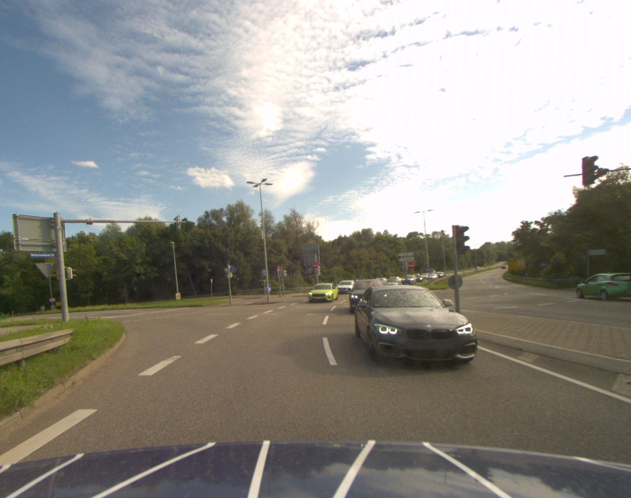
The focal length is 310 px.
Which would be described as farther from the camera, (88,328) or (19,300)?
(19,300)

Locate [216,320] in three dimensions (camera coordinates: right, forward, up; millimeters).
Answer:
(-4731, 13848, -3363)

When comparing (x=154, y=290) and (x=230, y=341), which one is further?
(x=154, y=290)

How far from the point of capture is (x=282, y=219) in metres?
64.6

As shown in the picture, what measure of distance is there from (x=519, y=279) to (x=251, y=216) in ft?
158

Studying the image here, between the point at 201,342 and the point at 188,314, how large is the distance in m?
11.7

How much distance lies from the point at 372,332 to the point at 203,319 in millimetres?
10910

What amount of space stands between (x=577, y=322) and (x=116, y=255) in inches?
1868

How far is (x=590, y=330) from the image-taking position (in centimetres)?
926

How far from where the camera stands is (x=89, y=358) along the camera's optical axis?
5364mm

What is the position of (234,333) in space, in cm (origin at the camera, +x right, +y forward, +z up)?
(-280, 998, -285)

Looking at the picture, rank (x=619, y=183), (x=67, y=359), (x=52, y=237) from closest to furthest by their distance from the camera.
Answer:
(x=67, y=359) → (x=52, y=237) → (x=619, y=183)

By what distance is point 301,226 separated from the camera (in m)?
76.1

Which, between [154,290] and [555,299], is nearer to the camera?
[555,299]

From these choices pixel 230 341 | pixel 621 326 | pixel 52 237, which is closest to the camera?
pixel 230 341

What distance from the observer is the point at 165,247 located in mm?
43893

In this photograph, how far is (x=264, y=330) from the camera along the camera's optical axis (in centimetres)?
1064

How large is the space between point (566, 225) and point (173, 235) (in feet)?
158

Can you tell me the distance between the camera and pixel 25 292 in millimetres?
49008

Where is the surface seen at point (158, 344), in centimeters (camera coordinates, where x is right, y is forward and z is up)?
(-453, 804, -270)

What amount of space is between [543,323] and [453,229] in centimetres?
442

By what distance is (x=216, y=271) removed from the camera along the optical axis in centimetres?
4824

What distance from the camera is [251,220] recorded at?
69765 mm
